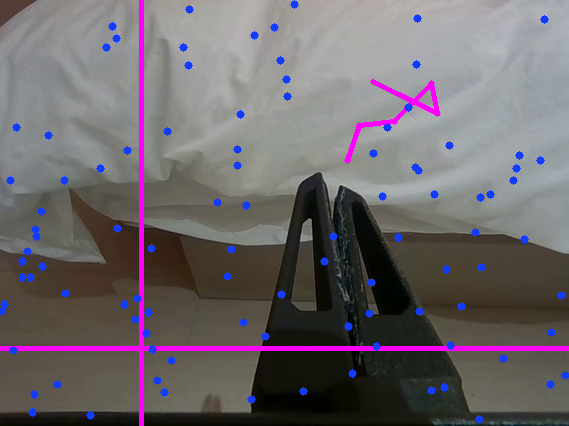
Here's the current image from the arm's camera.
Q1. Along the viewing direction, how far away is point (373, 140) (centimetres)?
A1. 44 centimeters.

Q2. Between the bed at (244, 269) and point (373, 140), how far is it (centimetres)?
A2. 45 centimeters.

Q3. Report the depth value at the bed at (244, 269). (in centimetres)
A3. 79 centimeters.

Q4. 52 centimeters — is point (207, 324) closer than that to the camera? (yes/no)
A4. No.

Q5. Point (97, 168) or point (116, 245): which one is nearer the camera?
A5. Point (97, 168).

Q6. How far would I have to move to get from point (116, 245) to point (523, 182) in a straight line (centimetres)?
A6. 92 centimeters.

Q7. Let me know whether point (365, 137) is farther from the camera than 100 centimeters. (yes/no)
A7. No.

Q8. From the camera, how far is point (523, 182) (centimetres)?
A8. 43 centimeters.

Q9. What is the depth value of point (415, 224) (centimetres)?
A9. 53 centimeters.

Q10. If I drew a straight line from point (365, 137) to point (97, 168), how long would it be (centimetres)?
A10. 33 centimeters.

